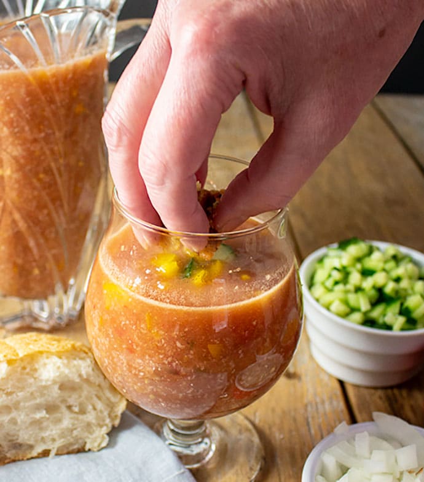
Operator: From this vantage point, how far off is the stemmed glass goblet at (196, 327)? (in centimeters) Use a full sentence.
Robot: The distance from the camera to the stemmed glass goblet at (196, 327) is 45.1 centimeters.
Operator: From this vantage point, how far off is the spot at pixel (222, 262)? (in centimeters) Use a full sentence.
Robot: The distance from the camera to the spot at pixel (222, 262) is 45.5 centimeters.
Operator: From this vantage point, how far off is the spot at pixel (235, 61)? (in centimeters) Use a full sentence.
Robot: The distance from the camera to the spot at pixel (235, 61) is 37.4 centimeters.
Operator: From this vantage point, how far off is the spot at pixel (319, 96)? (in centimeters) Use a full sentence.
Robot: The distance from the camera to the spot at pixel (319, 96) is 39.5 centimeters.
